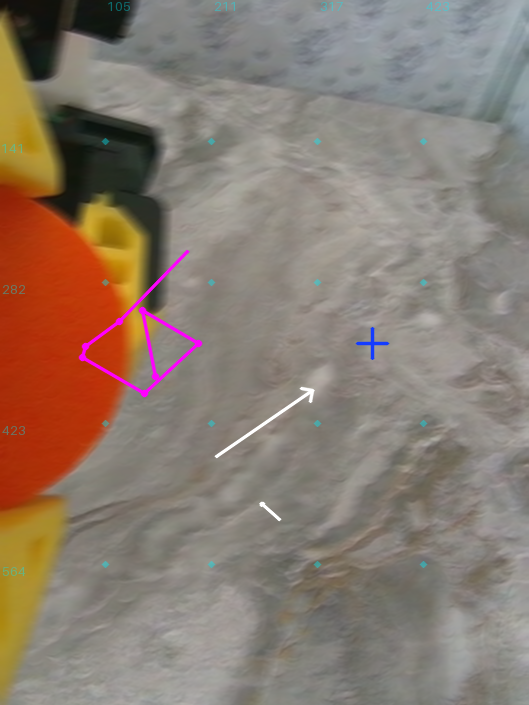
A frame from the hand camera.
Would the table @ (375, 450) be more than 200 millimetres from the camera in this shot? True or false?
true
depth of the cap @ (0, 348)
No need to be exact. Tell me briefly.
72 millimetres.
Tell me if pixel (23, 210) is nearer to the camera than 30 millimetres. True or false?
false
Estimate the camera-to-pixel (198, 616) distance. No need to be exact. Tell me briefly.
Close to 248 millimetres.
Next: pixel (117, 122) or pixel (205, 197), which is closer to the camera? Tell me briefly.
pixel (117, 122)
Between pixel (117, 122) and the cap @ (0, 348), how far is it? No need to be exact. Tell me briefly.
Looks like 141 millimetres.
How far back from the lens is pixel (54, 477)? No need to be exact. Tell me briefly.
I'd say 76 millimetres.
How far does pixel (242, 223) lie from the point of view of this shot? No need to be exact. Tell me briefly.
Somewhere near 451 millimetres.
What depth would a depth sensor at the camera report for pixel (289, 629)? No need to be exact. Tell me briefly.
The depth is 251 millimetres.
